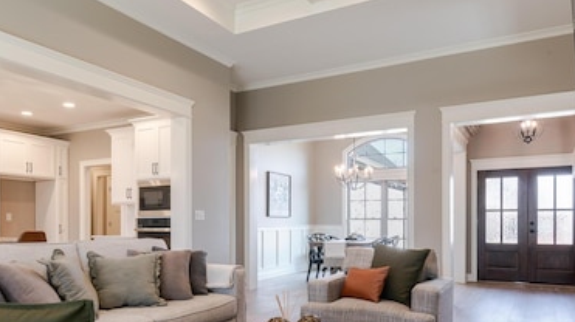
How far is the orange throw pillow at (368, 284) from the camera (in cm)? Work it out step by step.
Edge pixels: (342, 284), (384, 284)
True size ≈ 31.0 cm
Apparent size = 384 - 342 = 42 px
Focal length ≈ 450 px
Depth = focal length × true size / apparent size = 450 × 31.0 / 42 = 332.1 cm
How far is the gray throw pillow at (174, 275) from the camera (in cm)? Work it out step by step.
Edge pixels: (172, 250), (175, 300)
True size ≈ 37.8 cm
Apparent size = √((175 - 172)² + (300 - 250)²) = 50 px
Depth = focal length × true size / apparent size = 450 × 37.8 / 50 = 340.2 cm
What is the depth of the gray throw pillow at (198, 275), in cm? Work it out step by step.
Edge pixels: (197, 250), (199, 294)
True size ≈ 34.9 cm
Apparent size = √((199 - 197)² + (294 - 250)²) = 44 px
Depth = focal length × true size / apparent size = 450 × 34.9 / 44 = 356.9 cm
